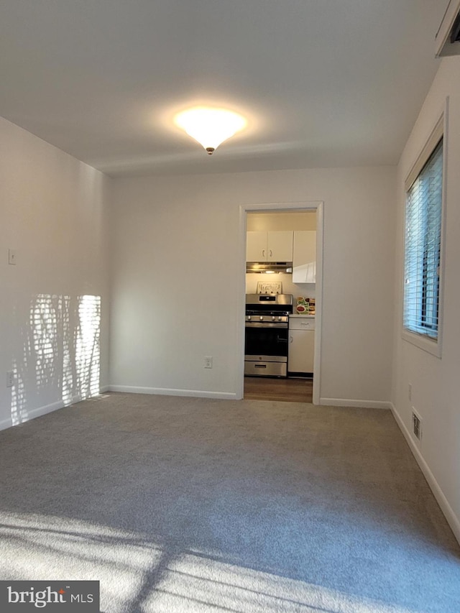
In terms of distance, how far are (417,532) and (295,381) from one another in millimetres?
3876

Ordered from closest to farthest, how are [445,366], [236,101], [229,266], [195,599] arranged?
1. [195,599]
2. [445,366]
3. [236,101]
4. [229,266]

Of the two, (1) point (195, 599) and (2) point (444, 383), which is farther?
(2) point (444, 383)

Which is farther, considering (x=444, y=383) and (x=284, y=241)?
(x=284, y=241)

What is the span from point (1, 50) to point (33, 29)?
1.10 feet

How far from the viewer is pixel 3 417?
345 centimetres

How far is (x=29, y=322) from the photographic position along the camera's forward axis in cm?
371

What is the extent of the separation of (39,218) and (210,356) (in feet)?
7.03

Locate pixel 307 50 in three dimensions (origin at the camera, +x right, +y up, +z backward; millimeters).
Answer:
(424, 1392, -2430)

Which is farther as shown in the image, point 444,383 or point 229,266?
point 229,266

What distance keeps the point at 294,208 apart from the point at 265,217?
2.17 meters

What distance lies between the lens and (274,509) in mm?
2189

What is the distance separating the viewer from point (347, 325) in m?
4.45

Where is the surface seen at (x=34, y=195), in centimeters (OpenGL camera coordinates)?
(-163, 93, -374)

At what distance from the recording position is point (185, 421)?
3.77 m

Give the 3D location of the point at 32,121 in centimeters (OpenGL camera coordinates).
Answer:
(-152, 142, -343)

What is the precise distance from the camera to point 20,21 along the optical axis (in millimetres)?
2229

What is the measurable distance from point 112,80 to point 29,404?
260 centimetres

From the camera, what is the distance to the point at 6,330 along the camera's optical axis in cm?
346

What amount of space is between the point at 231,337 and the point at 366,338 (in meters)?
1.36

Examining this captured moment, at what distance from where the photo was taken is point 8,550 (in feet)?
5.77

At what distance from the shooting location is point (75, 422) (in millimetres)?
3664

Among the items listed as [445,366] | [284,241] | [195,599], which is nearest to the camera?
[195,599]
